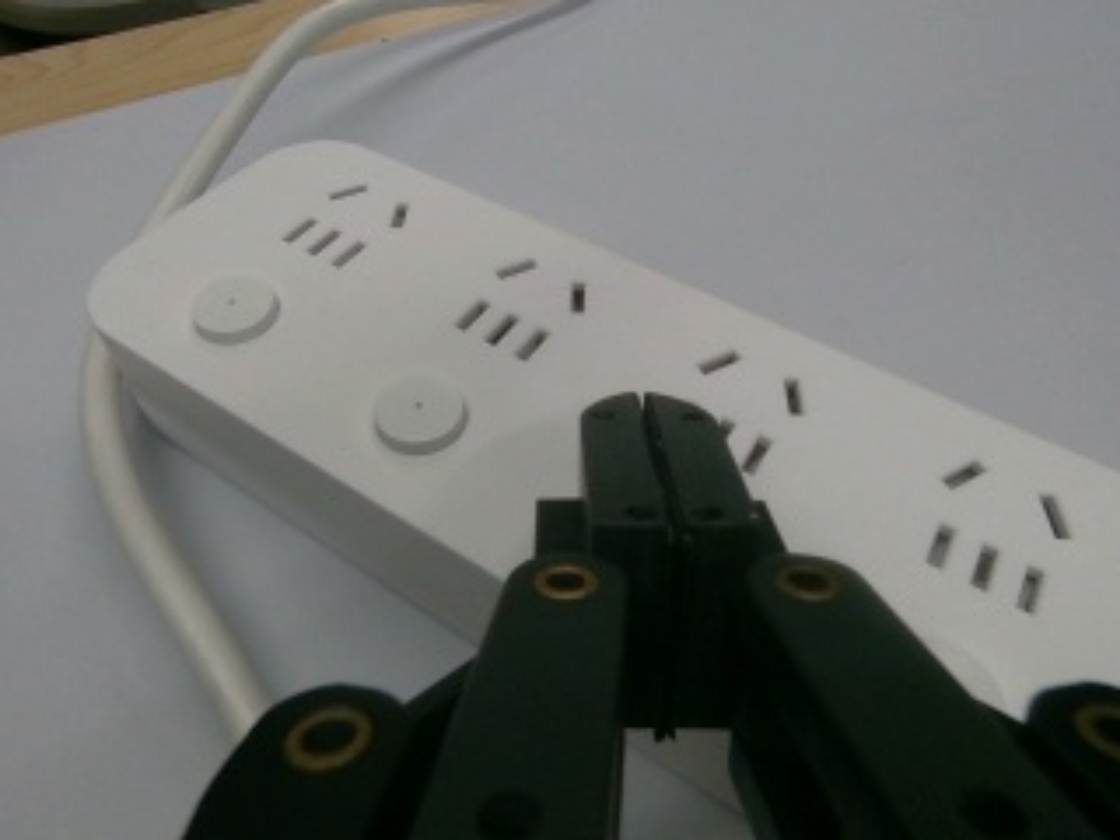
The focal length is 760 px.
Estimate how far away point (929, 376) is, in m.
0.167
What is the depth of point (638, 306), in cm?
13.6
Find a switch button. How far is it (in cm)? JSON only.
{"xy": [418, 418], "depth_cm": 11.8}
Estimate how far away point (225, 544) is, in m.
0.141
